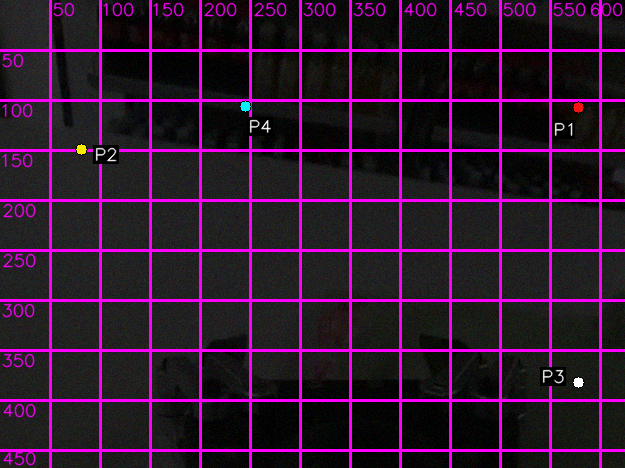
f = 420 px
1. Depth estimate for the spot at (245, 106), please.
47.6 inches
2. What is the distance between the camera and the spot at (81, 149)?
19.7 inches
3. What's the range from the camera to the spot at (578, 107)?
50.5 inches
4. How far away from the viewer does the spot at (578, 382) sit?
11.2 inches
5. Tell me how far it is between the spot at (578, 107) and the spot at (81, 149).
54.0 inches
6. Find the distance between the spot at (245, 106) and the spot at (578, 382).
43.4 inches
